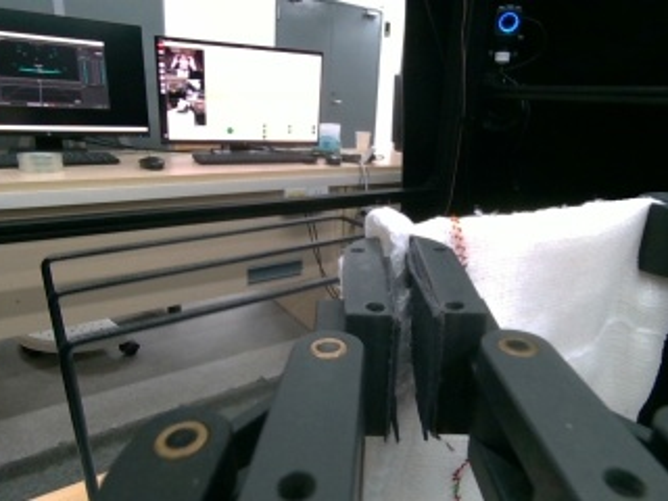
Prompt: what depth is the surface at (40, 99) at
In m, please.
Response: 1.43m

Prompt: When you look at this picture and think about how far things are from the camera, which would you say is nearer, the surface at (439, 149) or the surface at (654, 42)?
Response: the surface at (654, 42)

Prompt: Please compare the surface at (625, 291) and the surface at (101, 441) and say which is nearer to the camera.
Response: the surface at (625, 291)

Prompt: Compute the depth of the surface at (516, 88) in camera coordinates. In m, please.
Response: 1.34m

